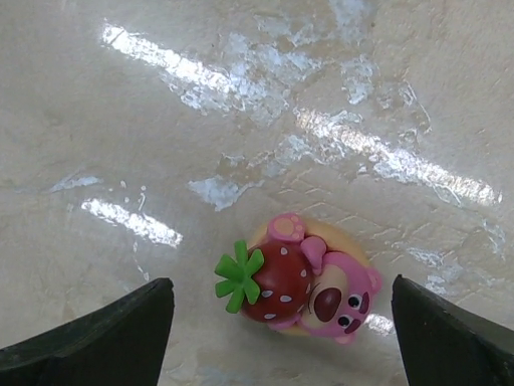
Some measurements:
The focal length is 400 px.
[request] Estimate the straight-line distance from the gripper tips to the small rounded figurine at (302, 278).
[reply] Close to 9 millimeters.
